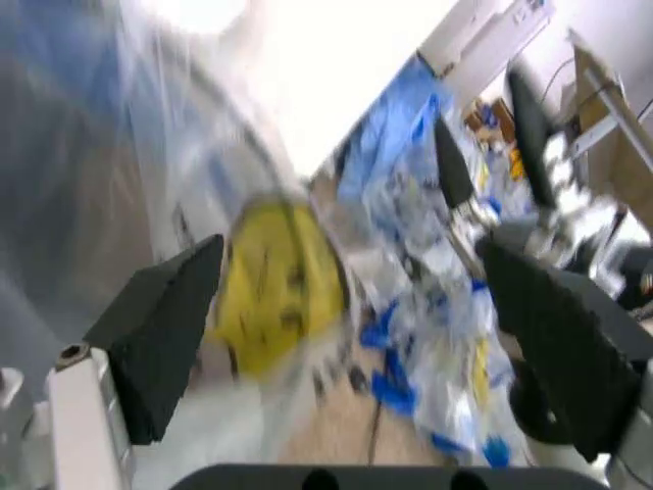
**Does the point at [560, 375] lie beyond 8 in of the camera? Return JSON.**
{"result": false}

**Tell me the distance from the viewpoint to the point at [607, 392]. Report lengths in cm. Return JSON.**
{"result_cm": 8.0}

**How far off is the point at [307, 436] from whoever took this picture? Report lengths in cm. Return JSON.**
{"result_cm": 57.9}

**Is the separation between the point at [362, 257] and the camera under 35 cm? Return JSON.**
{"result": false}

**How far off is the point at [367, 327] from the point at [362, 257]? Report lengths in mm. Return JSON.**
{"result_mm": 122}

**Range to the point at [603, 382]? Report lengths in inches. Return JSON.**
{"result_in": 3.2}

